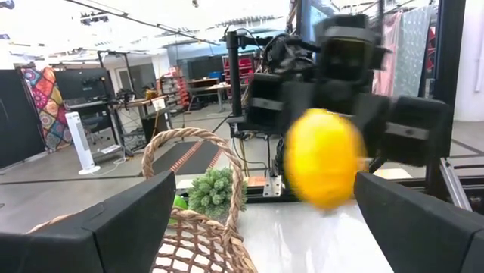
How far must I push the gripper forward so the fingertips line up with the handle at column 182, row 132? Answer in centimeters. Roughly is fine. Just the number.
17
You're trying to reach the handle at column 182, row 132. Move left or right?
left
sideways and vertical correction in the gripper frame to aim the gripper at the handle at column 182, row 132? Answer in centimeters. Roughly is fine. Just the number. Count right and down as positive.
-8, 4
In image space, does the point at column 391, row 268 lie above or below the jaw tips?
below
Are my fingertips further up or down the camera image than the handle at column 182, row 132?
down
